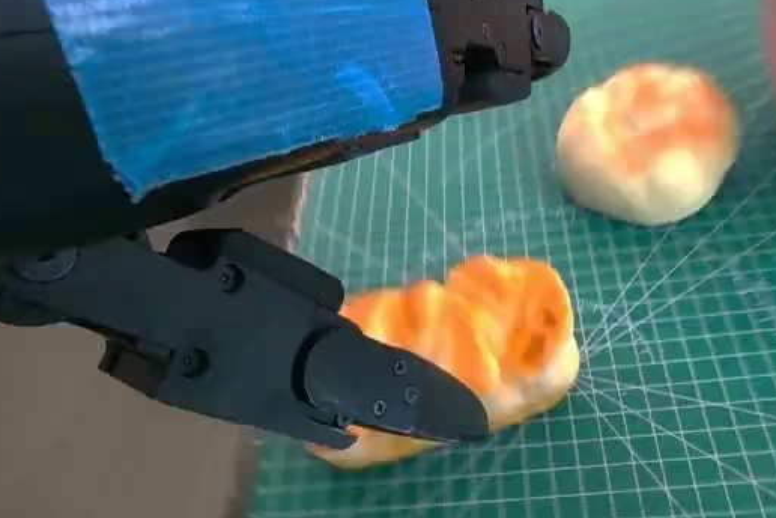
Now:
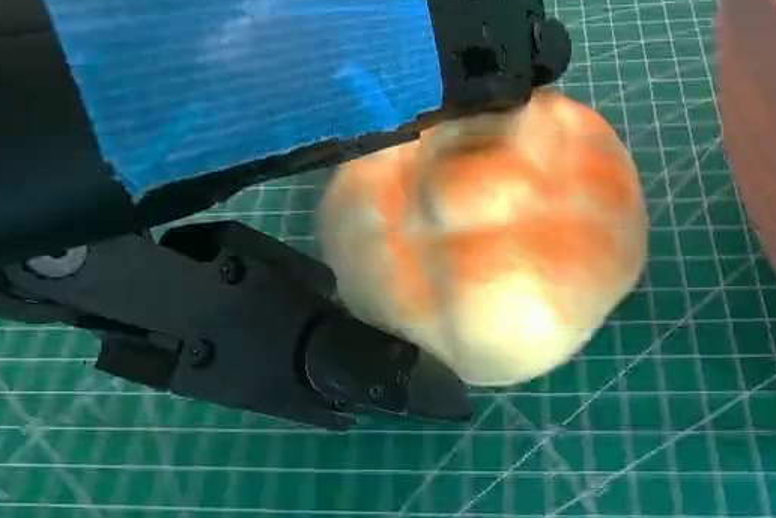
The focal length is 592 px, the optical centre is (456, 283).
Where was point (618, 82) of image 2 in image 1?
hidden
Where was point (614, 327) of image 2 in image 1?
[724, 191]
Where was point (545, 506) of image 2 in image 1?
[708, 271]
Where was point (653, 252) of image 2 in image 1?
[738, 154]
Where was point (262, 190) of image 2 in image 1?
[493, 151]
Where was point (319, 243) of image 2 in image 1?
[566, 149]
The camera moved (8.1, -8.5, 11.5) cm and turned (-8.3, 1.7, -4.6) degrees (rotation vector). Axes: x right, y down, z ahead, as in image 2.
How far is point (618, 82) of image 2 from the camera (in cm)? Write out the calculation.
In image 1: hidden, so can't triangulate
Depth ≈ 20.0 cm
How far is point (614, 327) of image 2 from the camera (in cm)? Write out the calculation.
In image 1: (724, 191)
Lens distortion: small
With the camera's turn undone = (724, 191) rotated by (8.3, -1.7, 4.6) degrees = (721, 124)
Parallax in y = 124 − 327 = -203 px
Pixels from centre = 124 − 283 = -159 px
Depth = (focal length × move down − pixels from centre × move ahead) ÷ parallax = (592 × (-8.5) − (-159) × 11.5) ÷ (-203) = (-5032 − (-1828.5)) ÷ (-203) = -3203.5 ÷ (-203) = 15.8 cm
